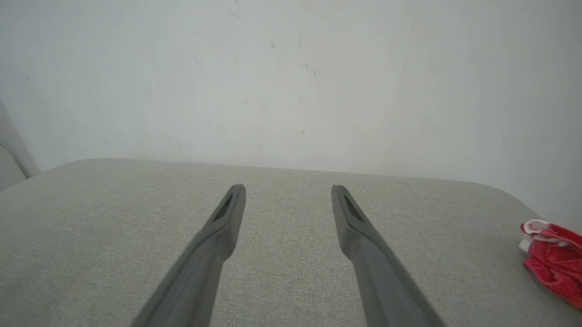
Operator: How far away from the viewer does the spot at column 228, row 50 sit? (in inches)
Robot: 21.3 inches
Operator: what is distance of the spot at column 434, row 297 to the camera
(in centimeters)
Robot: 22.6 centimeters
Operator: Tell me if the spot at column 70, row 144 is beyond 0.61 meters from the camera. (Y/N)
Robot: Y
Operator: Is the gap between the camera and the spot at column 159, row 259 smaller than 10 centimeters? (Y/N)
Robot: N
